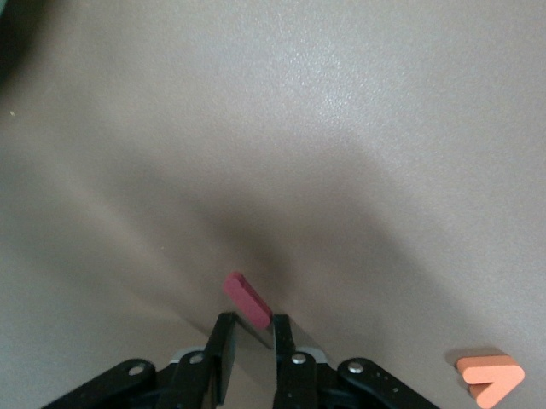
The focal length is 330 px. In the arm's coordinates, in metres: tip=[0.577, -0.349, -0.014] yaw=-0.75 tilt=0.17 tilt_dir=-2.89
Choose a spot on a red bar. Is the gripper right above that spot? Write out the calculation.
Red bar: pixel (246, 296)
Spot straight below the gripper: (254, 333)
Error right in the image: about -0.001 m
Error up in the image: about 0.025 m
Image right, in the arm's axes = (cos(yaw), sin(yaw)) = (cos(-0.75), sin(-0.75)) = (0.732, -0.682)
Image up, in the arm's axes = (-sin(yaw), cos(yaw)) = (0.682, 0.732)
Move = error right * image right + error up * image up = -0.001 * (0.732, -0.682) + 0.025 * (0.682, 0.732) = (0.016, 0.019) m
Target = tip + move = (0.577, -0.349) + (0.016, 0.019) = (0.593, -0.330) m
Length of the move = sqrt(0.016^2 + 0.019^2) = 0.025 m
Lined up (within 0.02 m)? 0.025 >= 0.02, so no
